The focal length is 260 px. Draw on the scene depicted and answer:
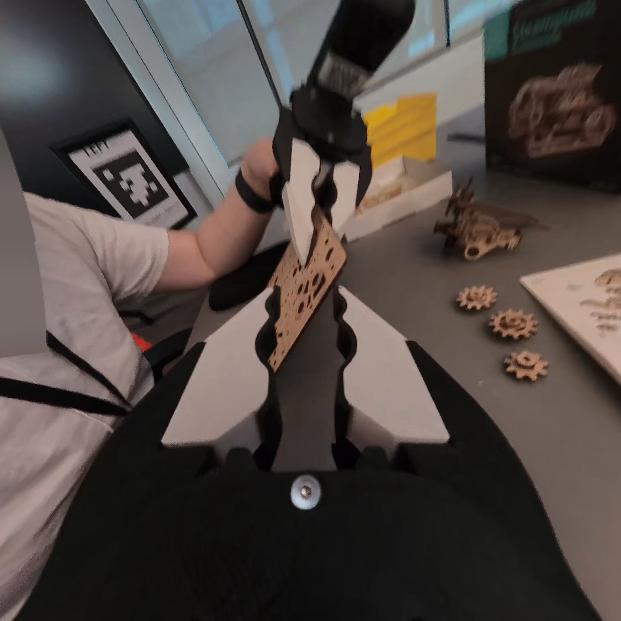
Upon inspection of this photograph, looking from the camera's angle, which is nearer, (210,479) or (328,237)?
(210,479)

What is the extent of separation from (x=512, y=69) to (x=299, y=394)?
428 mm

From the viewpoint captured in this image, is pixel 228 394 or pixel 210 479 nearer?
pixel 210 479

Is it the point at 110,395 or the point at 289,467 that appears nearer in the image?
the point at 289,467

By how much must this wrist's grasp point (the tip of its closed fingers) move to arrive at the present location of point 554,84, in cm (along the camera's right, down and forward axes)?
(24.8, -21.6, 11.1)

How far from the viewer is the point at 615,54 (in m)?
0.213

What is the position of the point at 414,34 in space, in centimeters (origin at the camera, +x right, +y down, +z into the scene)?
(90.2, -240.3, 226.8)

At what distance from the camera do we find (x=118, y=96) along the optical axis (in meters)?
1.109

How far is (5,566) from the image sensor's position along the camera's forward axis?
197 millimetres

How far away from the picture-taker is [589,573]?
0.357 ft

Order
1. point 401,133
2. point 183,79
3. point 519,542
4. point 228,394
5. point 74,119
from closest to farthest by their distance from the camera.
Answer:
point 519,542 → point 228,394 → point 401,133 → point 74,119 → point 183,79

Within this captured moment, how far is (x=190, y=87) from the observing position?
7.580 feet

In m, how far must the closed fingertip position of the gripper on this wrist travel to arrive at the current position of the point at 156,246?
0.336

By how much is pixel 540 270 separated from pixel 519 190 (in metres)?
0.167

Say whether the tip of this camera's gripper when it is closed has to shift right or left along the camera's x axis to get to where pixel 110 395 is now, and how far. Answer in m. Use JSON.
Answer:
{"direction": "left", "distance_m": 0.227}

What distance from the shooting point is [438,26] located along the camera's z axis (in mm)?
2240

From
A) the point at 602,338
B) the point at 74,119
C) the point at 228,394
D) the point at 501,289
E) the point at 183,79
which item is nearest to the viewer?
the point at 228,394

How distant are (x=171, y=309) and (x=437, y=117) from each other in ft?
10.442

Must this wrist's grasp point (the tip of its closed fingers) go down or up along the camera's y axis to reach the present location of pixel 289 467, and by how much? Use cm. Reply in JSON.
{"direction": "down", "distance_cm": 12.9}

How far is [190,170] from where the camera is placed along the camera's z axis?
8.088 ft

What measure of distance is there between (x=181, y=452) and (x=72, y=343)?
0.319 m

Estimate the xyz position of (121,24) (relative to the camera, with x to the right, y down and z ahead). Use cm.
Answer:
(-144.2, -218.4, 198.7)

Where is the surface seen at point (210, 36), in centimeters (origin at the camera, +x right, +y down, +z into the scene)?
(-82.3, -225.7, 214.3)

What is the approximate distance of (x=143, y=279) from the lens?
0.389m

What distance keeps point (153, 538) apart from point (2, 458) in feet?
0.878

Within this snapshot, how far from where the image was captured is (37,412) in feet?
0.747

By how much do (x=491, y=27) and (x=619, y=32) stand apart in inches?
5.72
